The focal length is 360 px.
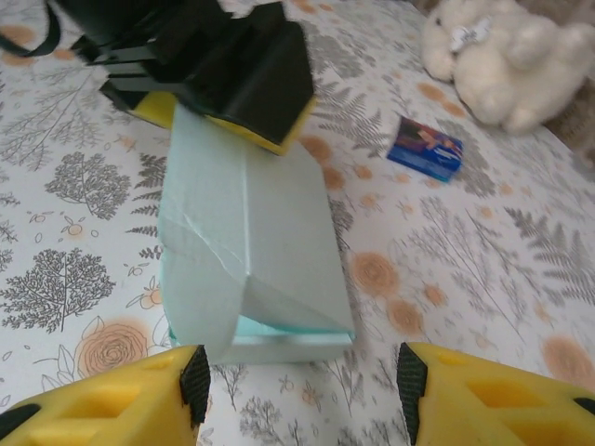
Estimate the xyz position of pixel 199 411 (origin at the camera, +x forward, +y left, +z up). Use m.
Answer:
(0.086, 0.024, -0.045)

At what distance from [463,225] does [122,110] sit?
31.3 centimetres

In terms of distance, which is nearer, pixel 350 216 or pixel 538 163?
pixel 350 216

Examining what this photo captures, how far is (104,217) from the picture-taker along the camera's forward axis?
10.67 inches

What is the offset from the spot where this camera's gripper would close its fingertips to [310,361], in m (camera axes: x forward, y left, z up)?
(0.148, -0.005, -0.057)

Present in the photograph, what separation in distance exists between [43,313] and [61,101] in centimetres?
20.9

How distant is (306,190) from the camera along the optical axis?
236 millimetres

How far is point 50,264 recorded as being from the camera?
24.1 centimetres

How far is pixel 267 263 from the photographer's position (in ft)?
0.529

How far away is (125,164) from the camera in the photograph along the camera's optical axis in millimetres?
305

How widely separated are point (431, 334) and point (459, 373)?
0.734ft

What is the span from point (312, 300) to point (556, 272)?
293 mm

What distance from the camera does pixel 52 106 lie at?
1.065 ft

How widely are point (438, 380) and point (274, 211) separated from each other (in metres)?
0.128

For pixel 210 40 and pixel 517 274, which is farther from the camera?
pixel 517 274

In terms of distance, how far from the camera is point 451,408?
0.065 m

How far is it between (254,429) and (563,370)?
0.248m

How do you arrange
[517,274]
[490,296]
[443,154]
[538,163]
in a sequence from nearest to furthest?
[490,296], [517,274], [443,154], [538,163]

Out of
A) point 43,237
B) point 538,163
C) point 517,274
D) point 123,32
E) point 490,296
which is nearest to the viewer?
point 123,32

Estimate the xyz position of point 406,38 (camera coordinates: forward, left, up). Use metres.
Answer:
(0.594, -0.176, 0.304)

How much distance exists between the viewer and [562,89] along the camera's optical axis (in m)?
0.441

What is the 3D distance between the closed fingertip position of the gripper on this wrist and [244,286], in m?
0.058

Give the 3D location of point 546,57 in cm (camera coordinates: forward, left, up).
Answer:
(40.7, -27.9, 18.8)

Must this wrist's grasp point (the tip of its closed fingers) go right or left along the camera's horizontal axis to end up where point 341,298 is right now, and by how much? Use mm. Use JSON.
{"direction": "right", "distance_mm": 23}

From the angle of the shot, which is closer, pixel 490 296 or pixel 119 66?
pixel 119 66

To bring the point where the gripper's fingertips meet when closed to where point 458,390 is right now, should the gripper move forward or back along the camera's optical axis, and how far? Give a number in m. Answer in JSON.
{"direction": "back", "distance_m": 0.028}

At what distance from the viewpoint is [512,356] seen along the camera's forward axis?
28.3cm
